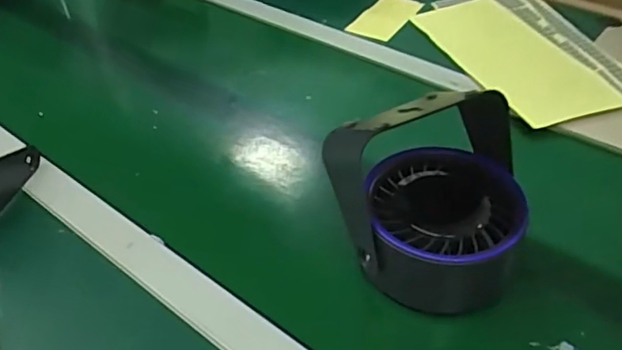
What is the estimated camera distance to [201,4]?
3.260 feet

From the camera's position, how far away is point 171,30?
1.074m

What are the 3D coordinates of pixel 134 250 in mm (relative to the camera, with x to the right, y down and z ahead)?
(-166, 71, 514)

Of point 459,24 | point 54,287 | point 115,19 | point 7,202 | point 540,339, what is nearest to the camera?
point 540,339

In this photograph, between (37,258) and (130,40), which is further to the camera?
(130,40)

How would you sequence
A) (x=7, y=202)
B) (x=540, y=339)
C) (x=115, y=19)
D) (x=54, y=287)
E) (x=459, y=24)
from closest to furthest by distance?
(x=540, y=339) < (x=54, y=287) < (x=7, y=202) < (x=459, y=24) < (x=115, y=19)

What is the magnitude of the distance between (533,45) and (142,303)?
741mm

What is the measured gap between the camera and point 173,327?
0.456 metres

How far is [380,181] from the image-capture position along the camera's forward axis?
483 millimetres

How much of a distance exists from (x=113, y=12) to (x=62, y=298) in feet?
2.559

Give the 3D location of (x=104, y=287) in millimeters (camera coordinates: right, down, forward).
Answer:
(-186, 101, 490)

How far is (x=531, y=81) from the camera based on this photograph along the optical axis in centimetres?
95.5

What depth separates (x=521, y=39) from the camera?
0.884 m

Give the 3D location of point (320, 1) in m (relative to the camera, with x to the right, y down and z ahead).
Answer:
(0.018, -0.341, 1.057)

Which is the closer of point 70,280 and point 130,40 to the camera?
point 70,280

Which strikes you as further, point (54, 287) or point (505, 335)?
point (54, 287)

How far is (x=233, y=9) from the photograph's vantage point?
94.3cm

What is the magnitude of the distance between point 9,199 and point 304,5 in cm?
69.4

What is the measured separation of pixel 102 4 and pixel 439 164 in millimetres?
884

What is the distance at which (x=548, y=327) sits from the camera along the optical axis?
0.433 m

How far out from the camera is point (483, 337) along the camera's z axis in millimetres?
444

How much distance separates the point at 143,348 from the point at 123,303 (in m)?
0.050

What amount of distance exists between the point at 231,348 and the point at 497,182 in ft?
0.873
